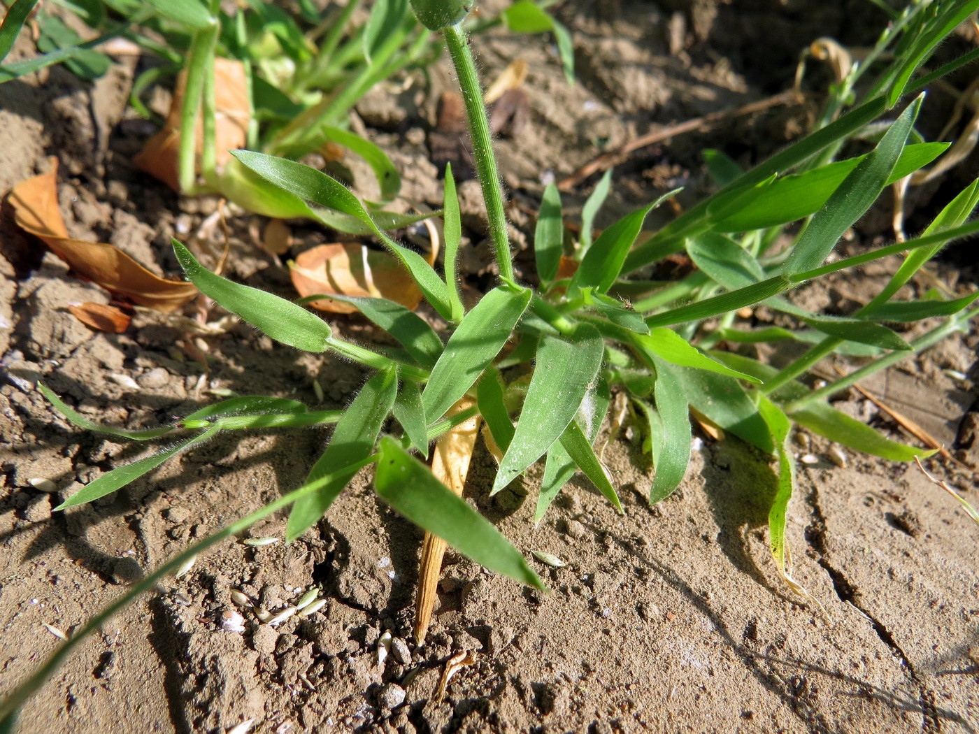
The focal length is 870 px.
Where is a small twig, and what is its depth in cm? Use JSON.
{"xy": [668, 133], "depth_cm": 19.2}
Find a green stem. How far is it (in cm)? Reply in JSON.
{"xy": [481, 145], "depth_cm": 11.9}
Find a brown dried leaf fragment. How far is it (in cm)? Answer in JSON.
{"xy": [455, 481], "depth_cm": 12.8}
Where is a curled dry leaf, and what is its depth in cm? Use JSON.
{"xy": [91, 254], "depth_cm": 14.3}
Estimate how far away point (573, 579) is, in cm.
12.3
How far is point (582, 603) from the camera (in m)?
0.121
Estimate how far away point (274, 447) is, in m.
0.133
